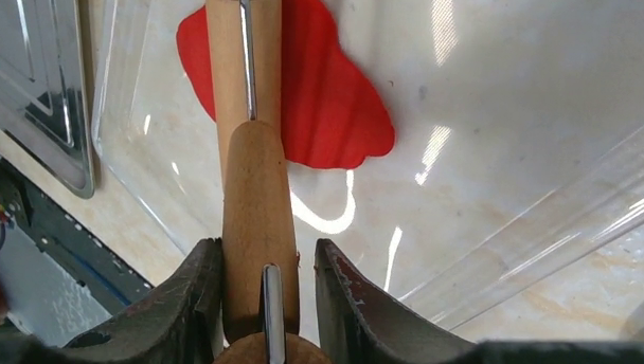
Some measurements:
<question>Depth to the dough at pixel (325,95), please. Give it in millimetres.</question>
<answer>208</answer>
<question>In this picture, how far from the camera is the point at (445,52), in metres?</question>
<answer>0.175</answer>
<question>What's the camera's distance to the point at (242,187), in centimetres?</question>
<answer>15.1</answer>
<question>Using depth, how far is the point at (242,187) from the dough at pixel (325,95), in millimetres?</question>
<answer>76</answer>
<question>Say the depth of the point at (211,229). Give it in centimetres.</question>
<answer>32.3</answer>
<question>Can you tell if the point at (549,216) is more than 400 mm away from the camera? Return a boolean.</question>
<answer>False</answer>
